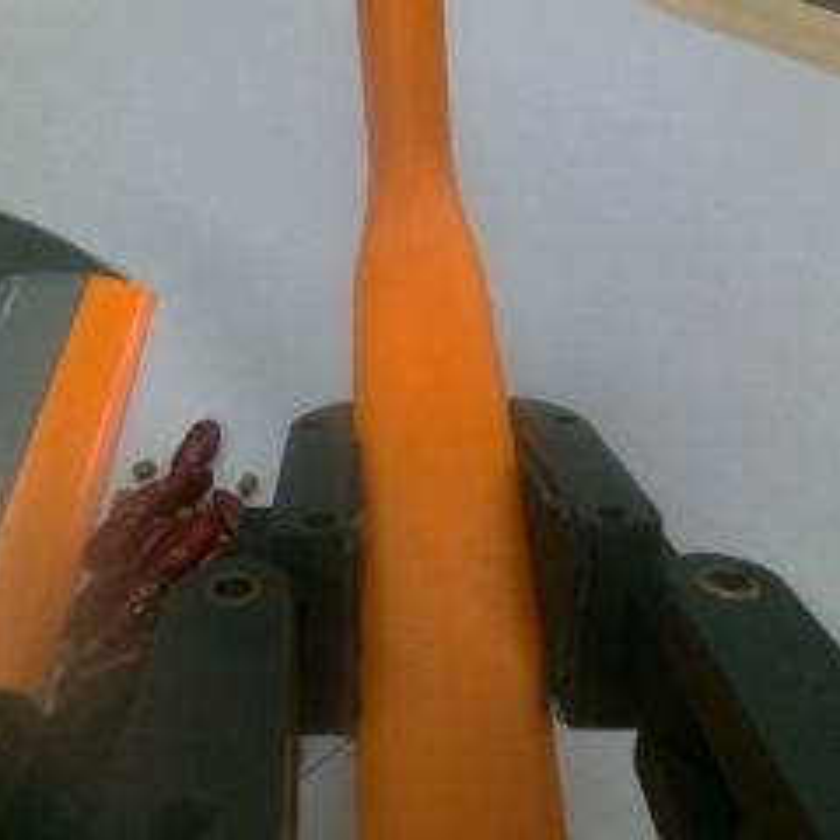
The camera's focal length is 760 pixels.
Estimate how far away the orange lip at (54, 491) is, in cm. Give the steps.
True span ≈ 1.9 cm
Opposite edges: (18, 479), (97, 507)
Apparent span = √((97 − 18)² + (507 − 479)²) = 84 px
Distance = focal length × true span ÷ apparent span = 760 × 1.9 ÷ 84 = 17.2 cm
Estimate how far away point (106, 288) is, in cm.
19.7
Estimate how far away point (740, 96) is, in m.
0.27
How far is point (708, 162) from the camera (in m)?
0.25
